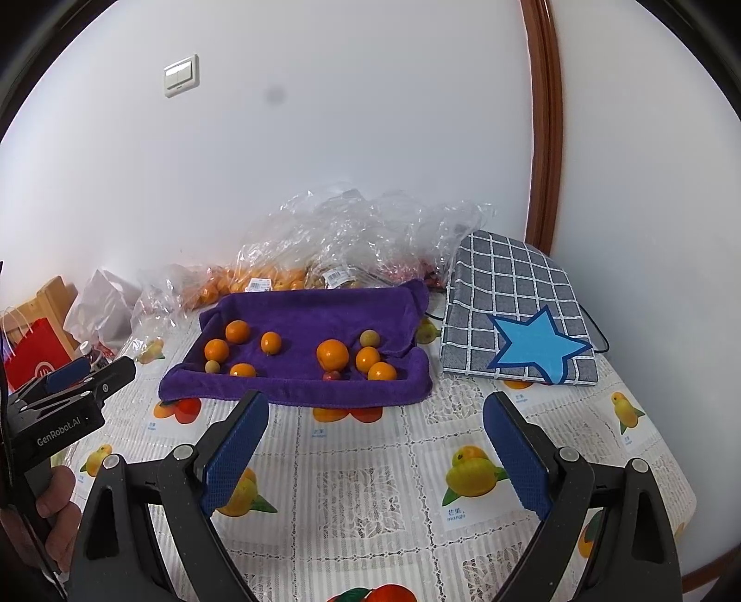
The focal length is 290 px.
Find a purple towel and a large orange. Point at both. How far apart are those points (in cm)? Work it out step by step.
Purple towel: at (304, 318), depth ≈ 47.1 cm
Large orange: at (333, 356), depth ≈ 35.3 cm
Gap across the image ≈ 8.0 cm
Depth gap = 47.1 − 35.3 = 11.8 cm
Total distance = √(gap across the image² + depth gap²) = √(8.0² + 11.8²) = 14.3 cm
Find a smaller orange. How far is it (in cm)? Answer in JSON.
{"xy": [217, 350], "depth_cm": 37.7}
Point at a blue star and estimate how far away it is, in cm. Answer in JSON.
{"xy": [533, 341], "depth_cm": 36.7}
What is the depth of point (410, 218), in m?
0.451
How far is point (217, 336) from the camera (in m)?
0.423
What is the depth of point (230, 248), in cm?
59.7
